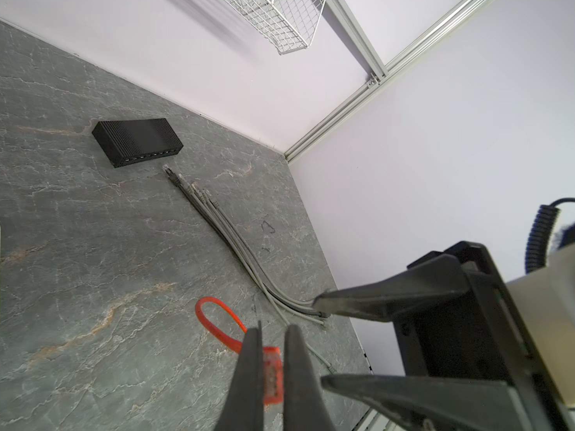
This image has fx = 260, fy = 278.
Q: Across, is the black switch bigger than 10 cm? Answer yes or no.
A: No.
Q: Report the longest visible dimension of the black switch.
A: 14 cm.
